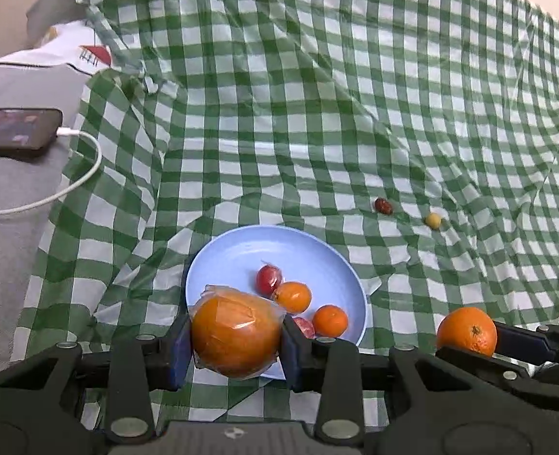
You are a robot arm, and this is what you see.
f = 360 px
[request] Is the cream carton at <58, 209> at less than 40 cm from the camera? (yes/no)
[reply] not in frame
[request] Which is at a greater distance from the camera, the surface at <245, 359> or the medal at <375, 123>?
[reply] not in frame
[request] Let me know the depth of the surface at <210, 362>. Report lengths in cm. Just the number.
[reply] 12.6
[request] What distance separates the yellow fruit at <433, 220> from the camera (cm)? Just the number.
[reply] 53.6
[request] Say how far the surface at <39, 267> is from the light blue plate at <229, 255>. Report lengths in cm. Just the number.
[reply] 21.8
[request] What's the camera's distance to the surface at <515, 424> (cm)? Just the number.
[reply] 5.3
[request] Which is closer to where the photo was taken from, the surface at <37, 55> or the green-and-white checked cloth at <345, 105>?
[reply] surface at <37, 55>
